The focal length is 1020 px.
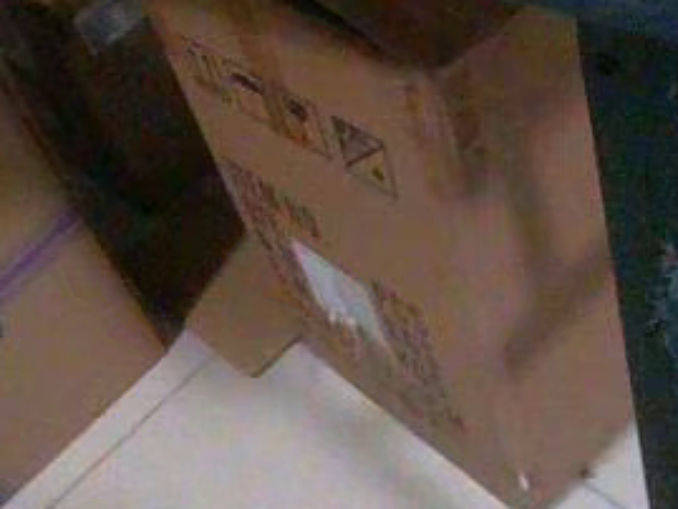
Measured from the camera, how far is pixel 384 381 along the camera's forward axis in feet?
3.09

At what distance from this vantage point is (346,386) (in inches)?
40.60

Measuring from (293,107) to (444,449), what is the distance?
375 millimetres

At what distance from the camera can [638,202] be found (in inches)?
15.10

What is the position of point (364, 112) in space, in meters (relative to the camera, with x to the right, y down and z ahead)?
(0.015, -0.090, 0.643)

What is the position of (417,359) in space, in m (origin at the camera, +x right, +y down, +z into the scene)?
(0.063, 0.086, 0.851)

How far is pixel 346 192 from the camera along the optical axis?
29.15 inches

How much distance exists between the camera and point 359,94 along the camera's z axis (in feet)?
2.08

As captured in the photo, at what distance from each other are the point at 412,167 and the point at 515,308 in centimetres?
14.0

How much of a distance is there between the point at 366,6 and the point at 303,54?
7.3 centimetres

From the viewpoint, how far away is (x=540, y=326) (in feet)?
2.44

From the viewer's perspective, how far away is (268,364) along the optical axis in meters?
1.07

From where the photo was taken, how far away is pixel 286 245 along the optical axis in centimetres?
91.8

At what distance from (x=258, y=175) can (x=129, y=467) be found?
0.36 meters

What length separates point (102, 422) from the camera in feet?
3.58

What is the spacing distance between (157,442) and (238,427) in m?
0.09

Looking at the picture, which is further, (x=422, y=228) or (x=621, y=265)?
(x=422, y=228)

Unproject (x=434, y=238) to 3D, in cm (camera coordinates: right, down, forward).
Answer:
(6.1, -1.1, 67.5)

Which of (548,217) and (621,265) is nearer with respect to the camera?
(621,265)

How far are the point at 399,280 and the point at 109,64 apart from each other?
49.7 centimetres
